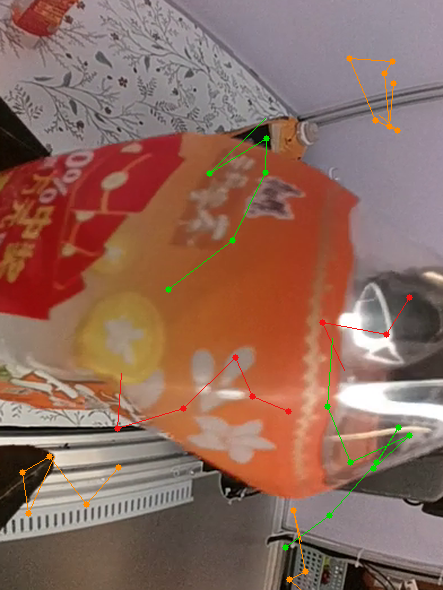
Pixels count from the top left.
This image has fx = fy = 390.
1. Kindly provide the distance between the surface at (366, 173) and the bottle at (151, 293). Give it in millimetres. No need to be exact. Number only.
895
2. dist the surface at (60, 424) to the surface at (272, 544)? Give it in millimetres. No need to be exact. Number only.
612
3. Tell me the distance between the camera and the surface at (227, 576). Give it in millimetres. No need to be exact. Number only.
618
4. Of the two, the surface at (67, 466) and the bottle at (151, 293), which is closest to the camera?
bottle at (151, 293)
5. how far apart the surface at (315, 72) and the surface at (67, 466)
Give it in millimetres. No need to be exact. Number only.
879
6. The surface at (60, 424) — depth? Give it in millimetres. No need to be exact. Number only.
405
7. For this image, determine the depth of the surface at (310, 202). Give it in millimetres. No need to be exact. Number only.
53
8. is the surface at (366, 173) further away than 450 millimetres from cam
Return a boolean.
true
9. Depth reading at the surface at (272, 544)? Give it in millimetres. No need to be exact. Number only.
741
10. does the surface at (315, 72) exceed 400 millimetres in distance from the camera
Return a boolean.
true
